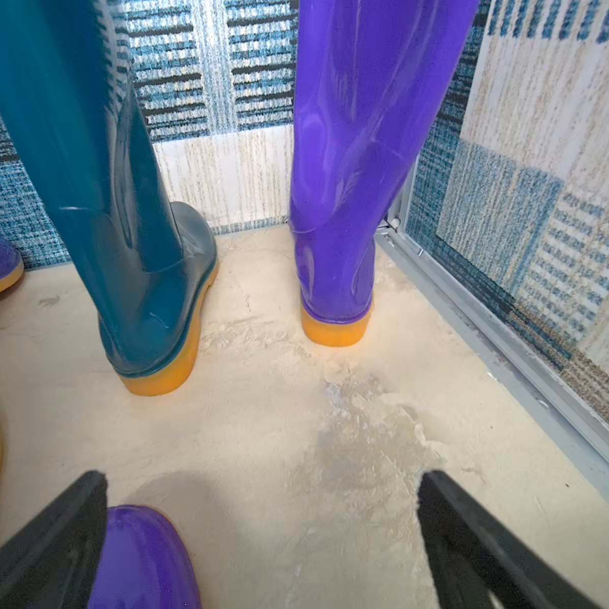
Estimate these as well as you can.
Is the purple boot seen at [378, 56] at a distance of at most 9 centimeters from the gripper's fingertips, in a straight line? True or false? false
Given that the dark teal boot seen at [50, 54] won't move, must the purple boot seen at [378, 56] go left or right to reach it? left
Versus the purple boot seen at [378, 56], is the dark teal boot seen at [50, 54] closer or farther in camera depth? closer
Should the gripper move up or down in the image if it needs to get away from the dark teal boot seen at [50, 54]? down
